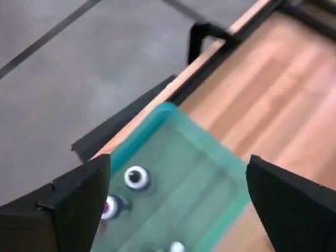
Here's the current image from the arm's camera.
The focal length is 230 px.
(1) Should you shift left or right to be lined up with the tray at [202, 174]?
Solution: Right
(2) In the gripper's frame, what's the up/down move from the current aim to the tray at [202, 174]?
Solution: Down: 143 millimetres
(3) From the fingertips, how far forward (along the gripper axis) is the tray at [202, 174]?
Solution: 227 millimetres
